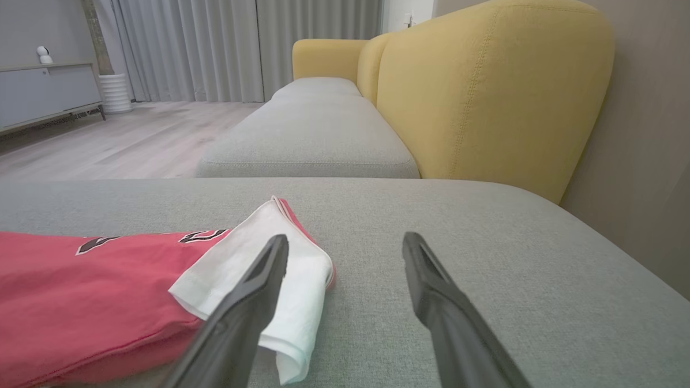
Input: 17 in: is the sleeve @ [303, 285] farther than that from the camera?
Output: Nope
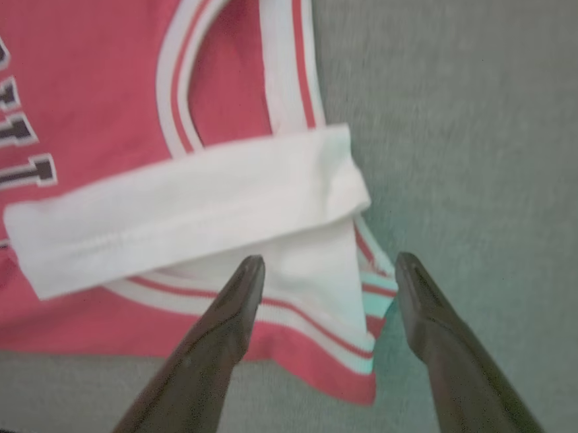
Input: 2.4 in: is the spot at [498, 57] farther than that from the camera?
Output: Yep
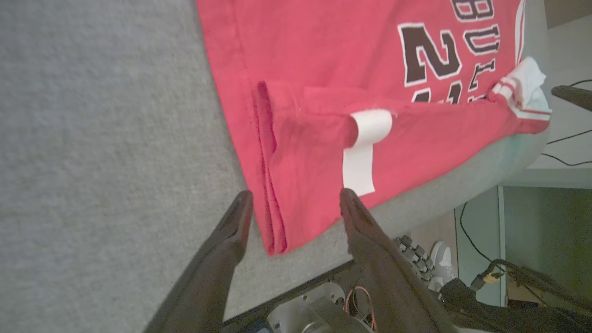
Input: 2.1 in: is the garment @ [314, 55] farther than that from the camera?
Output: Yep
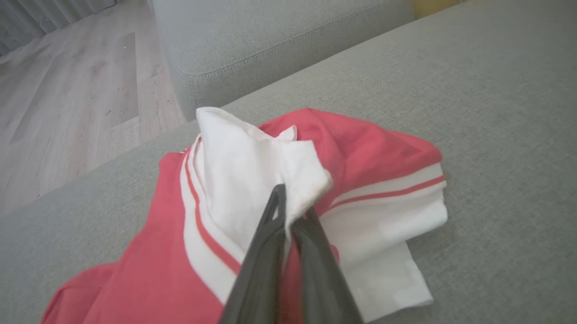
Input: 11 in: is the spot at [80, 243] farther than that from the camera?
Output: Nope
